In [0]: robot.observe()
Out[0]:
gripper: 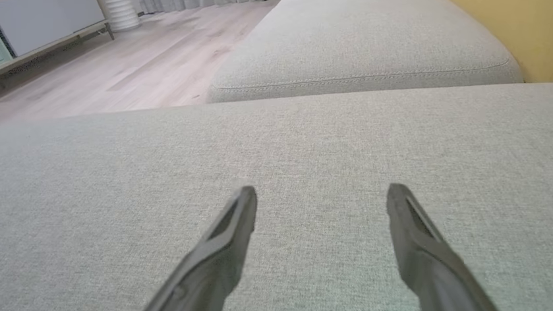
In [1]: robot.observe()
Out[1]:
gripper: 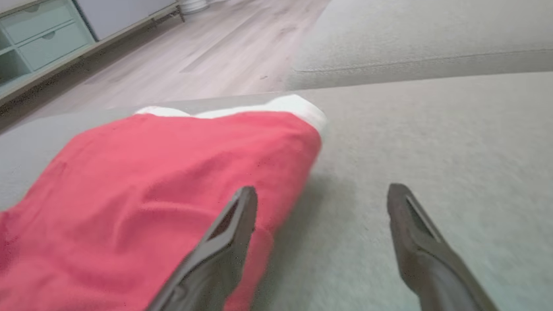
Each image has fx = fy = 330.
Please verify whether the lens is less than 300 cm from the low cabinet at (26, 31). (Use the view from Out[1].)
yep
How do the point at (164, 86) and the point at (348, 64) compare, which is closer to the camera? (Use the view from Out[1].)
the point at (348, 64)
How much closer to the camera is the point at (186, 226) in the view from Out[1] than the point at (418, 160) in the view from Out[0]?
9.5 cm
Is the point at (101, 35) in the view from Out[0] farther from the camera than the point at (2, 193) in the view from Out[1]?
yep
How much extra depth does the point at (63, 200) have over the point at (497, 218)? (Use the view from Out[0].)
about 9.9 cm
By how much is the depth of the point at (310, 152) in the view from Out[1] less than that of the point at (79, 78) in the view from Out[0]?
192.1 cm
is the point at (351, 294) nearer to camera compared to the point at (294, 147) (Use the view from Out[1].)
yep
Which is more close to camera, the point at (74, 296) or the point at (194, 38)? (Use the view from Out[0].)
the point at (74, 296)
